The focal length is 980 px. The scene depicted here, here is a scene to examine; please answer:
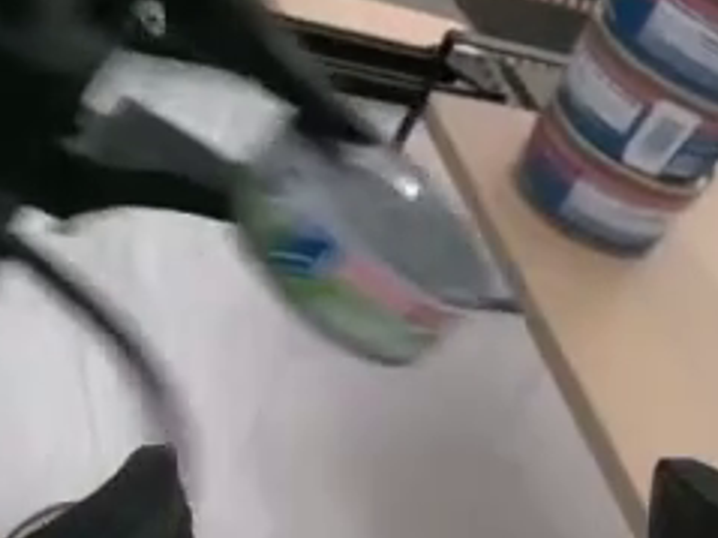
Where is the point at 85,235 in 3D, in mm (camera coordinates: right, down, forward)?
(-154, -18, 546)

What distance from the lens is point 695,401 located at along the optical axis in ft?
1.293

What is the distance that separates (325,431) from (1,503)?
172 mm

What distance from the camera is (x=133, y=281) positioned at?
53.5 centimetres

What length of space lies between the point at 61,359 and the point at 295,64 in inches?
10.05

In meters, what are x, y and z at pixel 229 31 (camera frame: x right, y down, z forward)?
(-0.035, -0.065, 0.269)

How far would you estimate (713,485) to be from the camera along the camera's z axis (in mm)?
94

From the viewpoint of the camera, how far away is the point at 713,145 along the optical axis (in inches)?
16.38

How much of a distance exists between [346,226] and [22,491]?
0.231 meters

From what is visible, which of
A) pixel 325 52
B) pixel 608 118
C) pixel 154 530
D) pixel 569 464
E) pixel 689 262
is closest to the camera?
pixel 154 530

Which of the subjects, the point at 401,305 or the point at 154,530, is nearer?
the point at 154,530

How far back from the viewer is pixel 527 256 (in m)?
0.425

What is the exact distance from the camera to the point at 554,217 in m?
0.449

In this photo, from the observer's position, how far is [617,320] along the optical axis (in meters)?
0.416

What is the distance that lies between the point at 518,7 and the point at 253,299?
10.204ft

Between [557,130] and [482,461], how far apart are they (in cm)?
19.8

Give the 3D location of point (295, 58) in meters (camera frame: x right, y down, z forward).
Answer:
(-0.018, -0.060, 0.281)

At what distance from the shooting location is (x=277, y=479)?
47.4cm

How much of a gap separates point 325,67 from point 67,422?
404 millimetres

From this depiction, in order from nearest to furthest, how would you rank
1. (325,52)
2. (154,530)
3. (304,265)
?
(154,530), (304,265), (325,52)

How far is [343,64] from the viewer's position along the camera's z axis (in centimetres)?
78.2

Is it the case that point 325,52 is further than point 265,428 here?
Yes

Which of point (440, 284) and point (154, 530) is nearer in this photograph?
point (154, 530)
